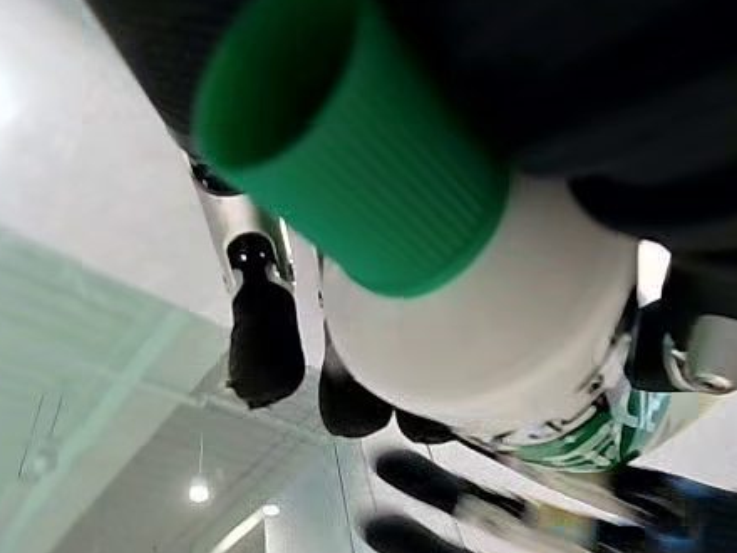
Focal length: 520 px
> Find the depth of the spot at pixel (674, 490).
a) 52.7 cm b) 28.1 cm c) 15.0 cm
c)
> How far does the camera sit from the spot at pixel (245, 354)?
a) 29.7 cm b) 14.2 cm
b)
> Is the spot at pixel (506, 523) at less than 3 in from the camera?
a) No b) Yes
a)
